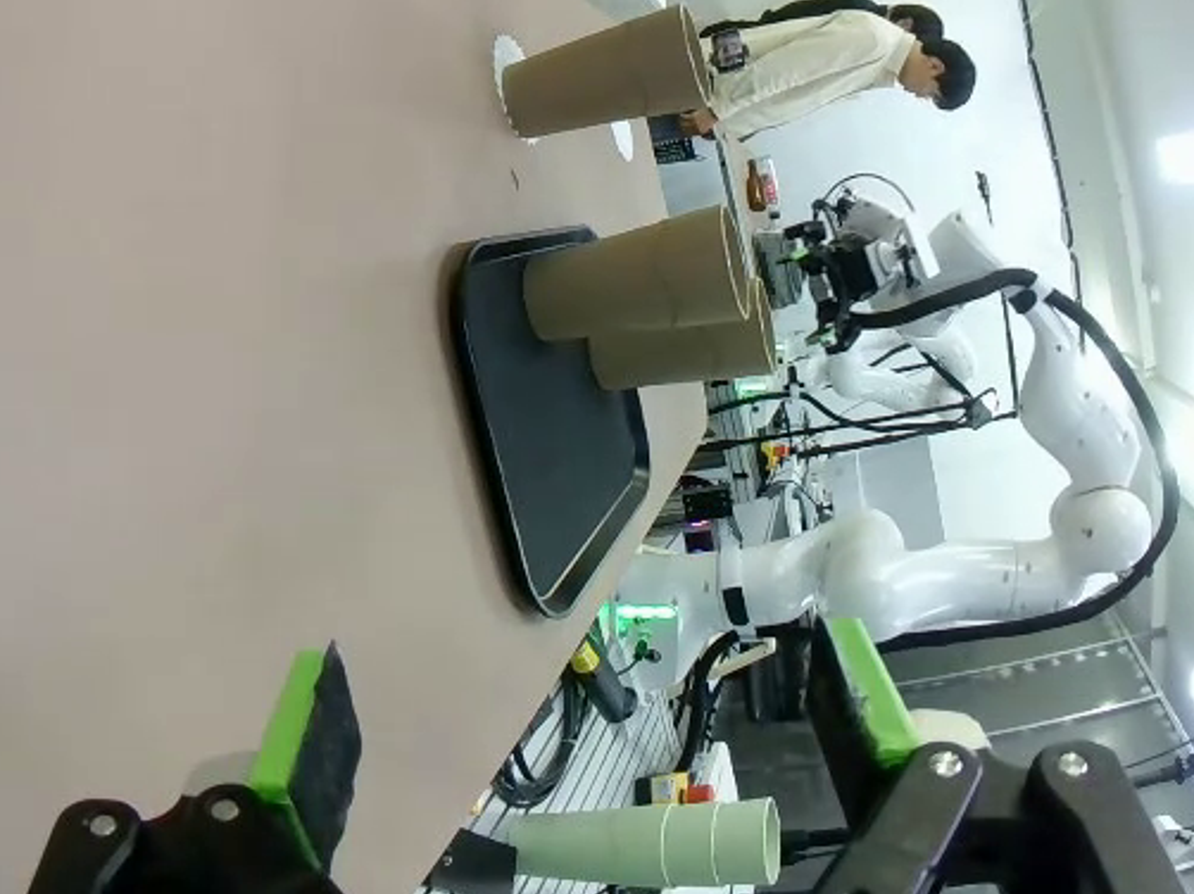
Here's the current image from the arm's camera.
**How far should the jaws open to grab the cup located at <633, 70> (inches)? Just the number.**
2.7

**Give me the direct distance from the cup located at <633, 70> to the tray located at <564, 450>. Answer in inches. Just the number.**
11.7

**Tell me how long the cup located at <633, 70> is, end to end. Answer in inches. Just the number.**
6.5

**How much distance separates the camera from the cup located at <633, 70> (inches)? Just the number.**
25.1

